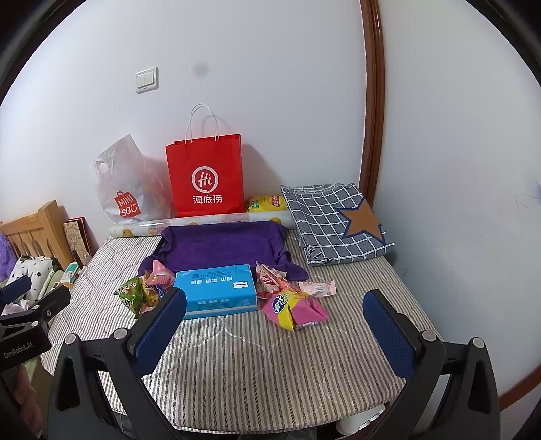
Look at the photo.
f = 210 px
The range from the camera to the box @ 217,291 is thirty-five centimetres.
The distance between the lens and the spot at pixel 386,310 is eight centimetres.
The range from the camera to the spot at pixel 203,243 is fifty-six centimetres.
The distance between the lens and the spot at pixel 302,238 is fifty-three centimetres.
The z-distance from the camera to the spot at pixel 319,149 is seventy centimetres.
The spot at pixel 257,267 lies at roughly forty-two centimetres from the camera.
